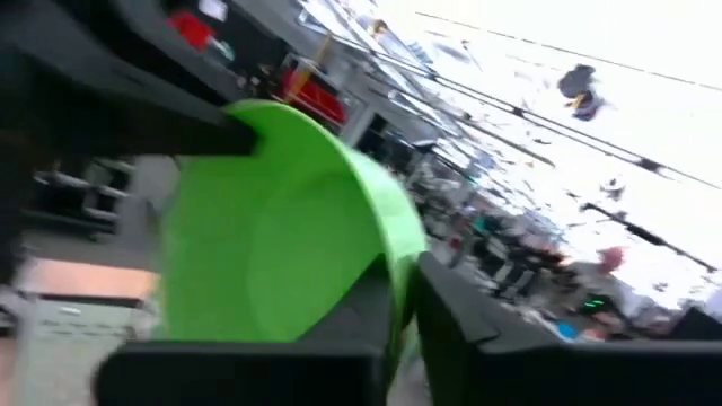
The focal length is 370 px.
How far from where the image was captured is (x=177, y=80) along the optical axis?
130 millimetres

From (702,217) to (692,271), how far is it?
0.414 m

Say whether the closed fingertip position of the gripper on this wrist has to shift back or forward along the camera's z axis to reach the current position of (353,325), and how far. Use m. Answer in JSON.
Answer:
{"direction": "back", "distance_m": 0.046}

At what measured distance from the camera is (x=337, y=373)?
1.37 inches

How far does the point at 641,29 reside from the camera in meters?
3.069

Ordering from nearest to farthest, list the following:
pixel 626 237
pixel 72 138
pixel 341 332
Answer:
pixel 341 332, pixel 72 138, pixel 626 237

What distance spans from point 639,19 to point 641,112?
77.8 centimetres

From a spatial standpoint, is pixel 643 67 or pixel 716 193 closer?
pixel 716 193

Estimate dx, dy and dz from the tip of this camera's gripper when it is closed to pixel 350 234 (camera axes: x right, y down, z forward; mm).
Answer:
(-15, -7, 27)

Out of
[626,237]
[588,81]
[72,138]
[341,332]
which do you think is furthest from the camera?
[588,81]

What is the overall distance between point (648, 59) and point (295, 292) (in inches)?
159.79

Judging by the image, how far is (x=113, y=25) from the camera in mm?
122

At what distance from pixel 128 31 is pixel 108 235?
2.547 m

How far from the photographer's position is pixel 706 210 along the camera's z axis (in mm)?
2615

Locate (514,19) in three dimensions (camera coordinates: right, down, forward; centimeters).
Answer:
(164.7, -199.1, 390.9)

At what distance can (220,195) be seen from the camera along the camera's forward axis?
0.475 feet

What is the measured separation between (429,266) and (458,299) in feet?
0.066

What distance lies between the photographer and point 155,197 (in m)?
2.849

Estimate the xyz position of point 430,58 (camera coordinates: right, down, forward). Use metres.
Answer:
(0.877, -1.898, 4.738)

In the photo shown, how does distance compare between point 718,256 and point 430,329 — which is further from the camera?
point 718,256

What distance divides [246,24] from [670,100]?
14.075 feet

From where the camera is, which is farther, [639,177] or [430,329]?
[639,177]

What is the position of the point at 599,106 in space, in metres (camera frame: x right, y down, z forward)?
(2.283, -0.932, 3.475)

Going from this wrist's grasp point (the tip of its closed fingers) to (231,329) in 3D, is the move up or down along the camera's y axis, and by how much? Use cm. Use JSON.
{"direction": "down", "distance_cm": 3.3}

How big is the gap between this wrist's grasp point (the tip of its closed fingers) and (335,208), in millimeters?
40

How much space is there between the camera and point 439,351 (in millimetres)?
79

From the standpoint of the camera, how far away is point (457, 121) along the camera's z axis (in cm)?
483.3
